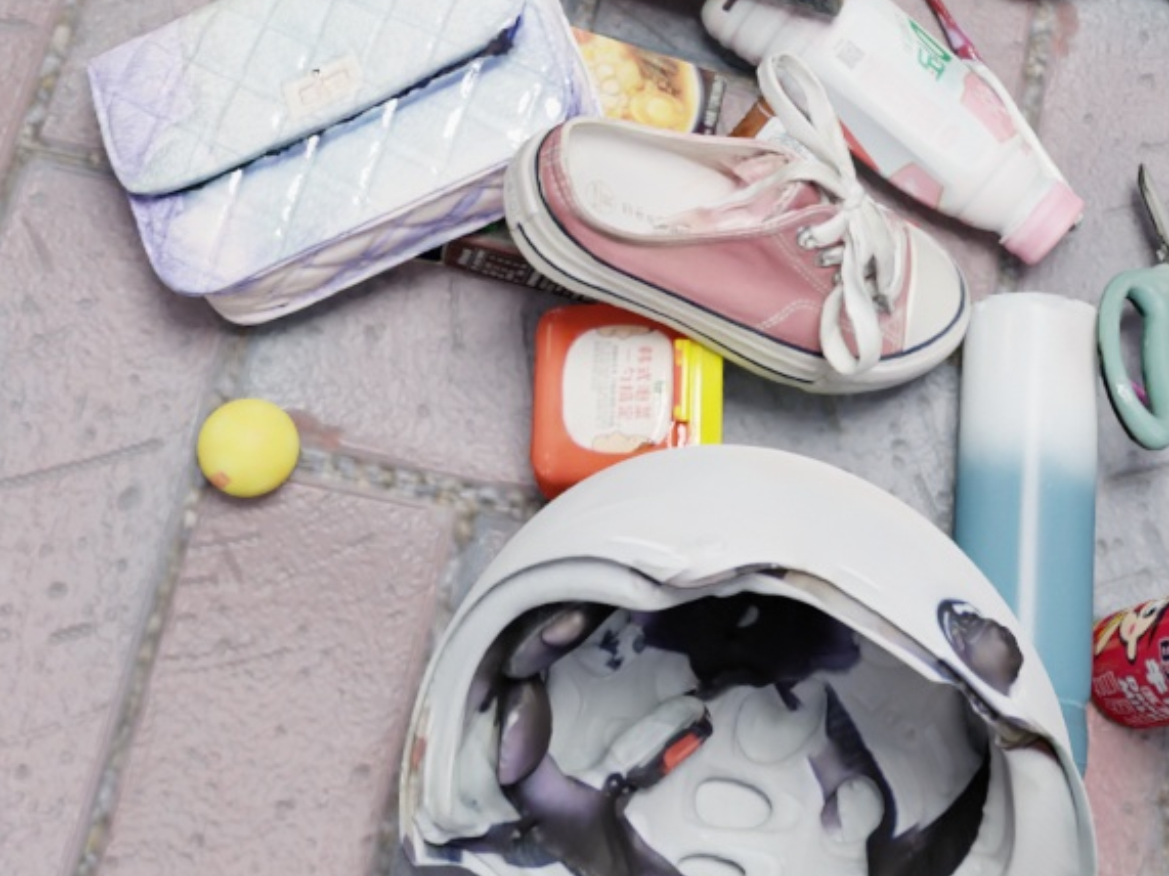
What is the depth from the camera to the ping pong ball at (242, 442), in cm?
77.5
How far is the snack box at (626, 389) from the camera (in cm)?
80.0
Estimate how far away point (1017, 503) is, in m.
0.792
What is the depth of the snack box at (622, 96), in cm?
84.6
